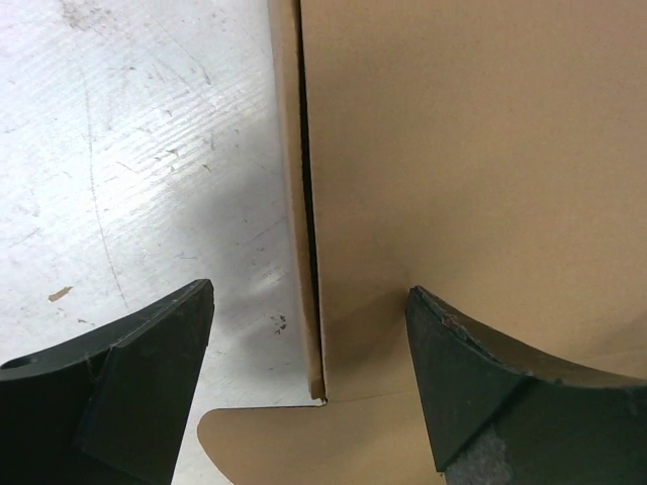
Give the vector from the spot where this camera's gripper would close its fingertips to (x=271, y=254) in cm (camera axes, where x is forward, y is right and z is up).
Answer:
(6.3, -2.2, 1.3)

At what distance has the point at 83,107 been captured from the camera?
178 millimetres

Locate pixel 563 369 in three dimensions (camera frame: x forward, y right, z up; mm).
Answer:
(73, 45, -23)

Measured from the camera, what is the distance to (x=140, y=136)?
0.19m

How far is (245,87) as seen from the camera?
19.0 cm

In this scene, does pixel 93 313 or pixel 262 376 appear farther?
pixel 262 376

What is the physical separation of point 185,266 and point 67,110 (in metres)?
0.09

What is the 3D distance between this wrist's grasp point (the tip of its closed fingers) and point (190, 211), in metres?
0.09

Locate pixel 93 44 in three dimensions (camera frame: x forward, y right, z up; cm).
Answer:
(17.3, -10.0, 8.9)

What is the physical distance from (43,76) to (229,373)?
0.17 m

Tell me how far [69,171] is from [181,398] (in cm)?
12.7

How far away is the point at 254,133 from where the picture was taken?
19.6 centimetres

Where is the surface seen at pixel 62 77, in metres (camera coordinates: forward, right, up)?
(0.173, -0.114, 0.075)

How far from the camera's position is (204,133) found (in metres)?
0.19

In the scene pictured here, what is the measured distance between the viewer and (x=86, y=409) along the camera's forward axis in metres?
0.07

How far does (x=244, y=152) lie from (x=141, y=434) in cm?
13.9

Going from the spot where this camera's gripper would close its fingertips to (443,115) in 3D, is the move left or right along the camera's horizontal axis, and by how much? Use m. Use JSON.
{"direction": "right", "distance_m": 0.052}

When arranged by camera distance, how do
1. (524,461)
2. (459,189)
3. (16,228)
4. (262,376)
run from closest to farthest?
(524,461), (459,189), (16,228), (262,376)

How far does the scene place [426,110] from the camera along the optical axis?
5.99 inches

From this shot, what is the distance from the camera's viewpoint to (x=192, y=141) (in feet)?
0.63

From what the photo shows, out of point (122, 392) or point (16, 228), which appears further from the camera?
point (16, 228)

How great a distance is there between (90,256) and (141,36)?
105 mm

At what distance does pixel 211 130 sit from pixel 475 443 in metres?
0.17

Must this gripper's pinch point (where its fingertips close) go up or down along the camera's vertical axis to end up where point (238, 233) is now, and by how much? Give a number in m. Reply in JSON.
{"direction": "up", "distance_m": 0.024}

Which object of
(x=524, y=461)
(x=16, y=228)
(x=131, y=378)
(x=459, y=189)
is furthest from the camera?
(x=16, y=228)

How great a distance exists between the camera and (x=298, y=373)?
0.23 meters

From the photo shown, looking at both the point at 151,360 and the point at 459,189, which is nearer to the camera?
the point at 151,360
